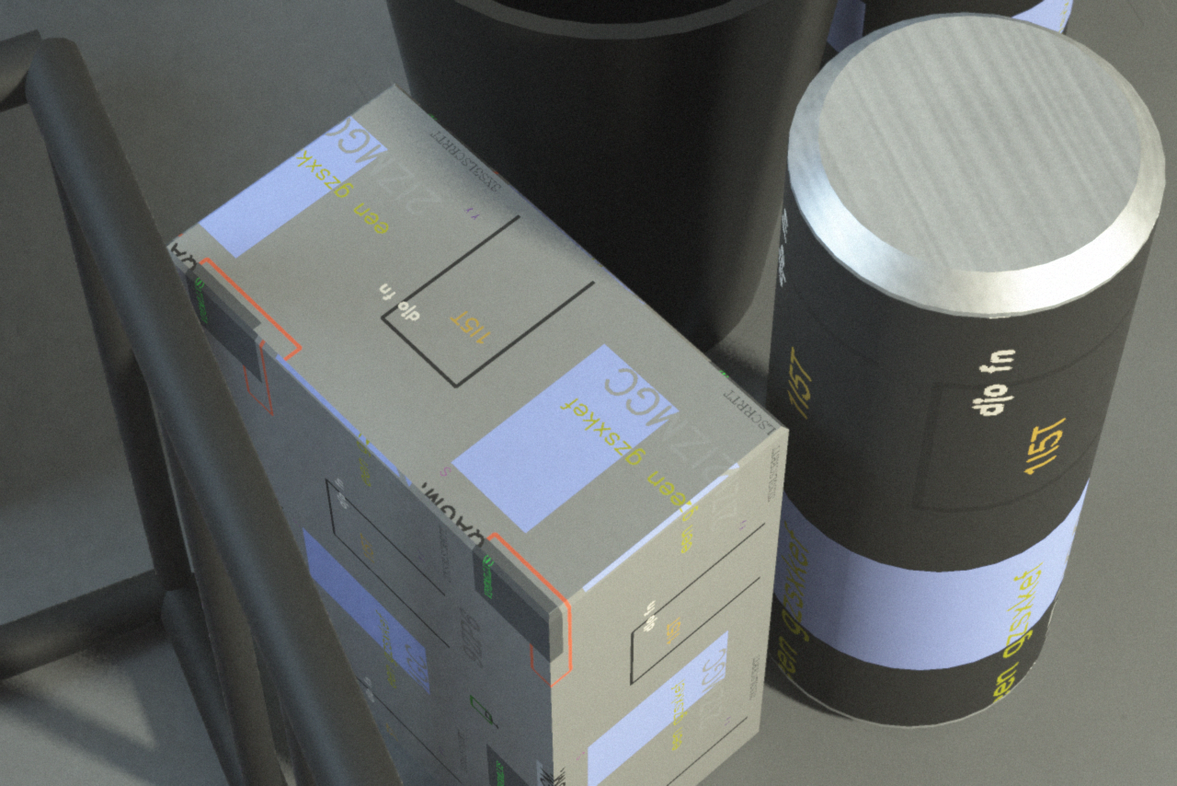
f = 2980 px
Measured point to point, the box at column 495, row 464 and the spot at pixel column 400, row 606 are 4.6 centimetres apart.
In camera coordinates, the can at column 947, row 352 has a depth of 41.3 centimetres.
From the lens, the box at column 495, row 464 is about 42.7 centimetres away.
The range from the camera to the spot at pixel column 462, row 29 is 46.2 centimetres.
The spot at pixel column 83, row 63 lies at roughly 39.8 centimetres from the camera.
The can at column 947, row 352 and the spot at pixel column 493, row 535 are 6.9 centimetres apart.
